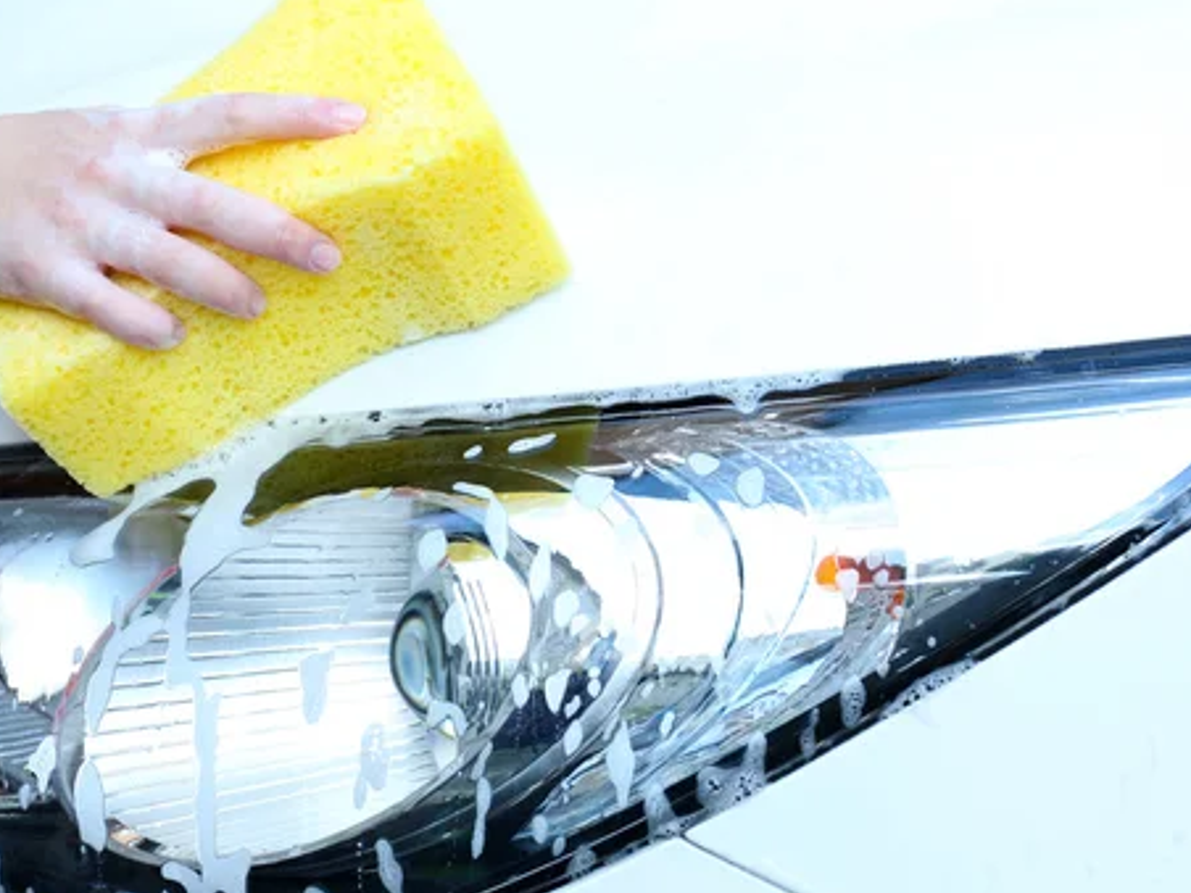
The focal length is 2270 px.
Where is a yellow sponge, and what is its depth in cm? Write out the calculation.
Position in the image: (354, 188)
Opposite edges: (59, 462), (475, 88)
Size in pixels = √((475 - 59)² + (462 - 88)²) = 559 px
Actual size ≈ 19.5 cm
Distance = focal length × actual size / size in pixels = 2270 × 19.5 / 559 = 79.2 cm
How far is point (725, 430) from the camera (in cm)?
73.5
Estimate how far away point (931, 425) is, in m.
0.71
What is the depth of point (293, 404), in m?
0.81
